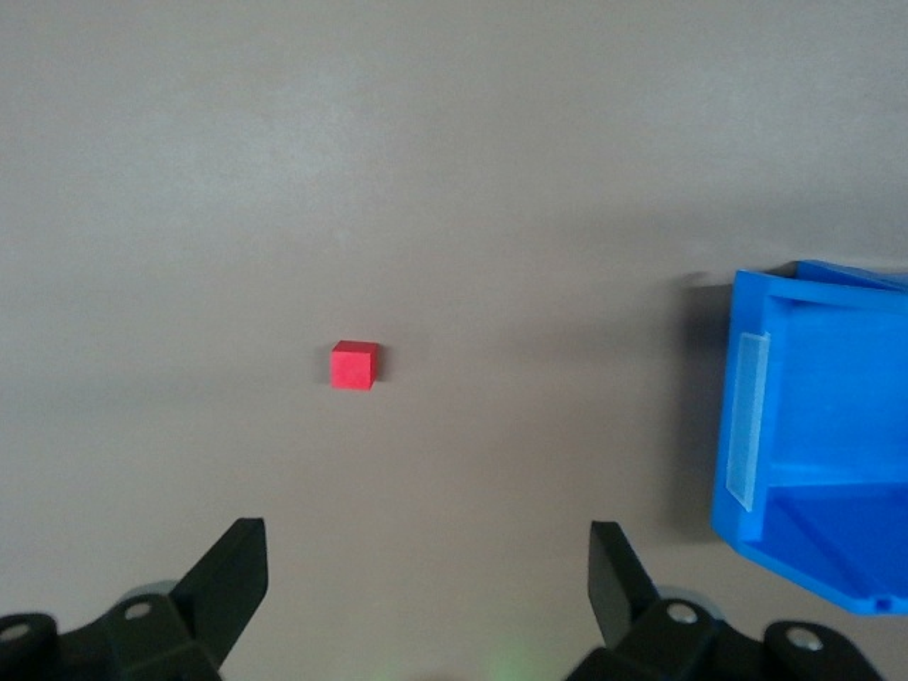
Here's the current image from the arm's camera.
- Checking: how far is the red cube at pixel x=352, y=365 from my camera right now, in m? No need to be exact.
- 0.48 m
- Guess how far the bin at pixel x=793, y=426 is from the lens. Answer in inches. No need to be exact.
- 20 in
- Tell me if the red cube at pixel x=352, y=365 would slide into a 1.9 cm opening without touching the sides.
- No
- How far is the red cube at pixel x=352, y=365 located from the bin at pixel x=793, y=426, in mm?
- 414 mm
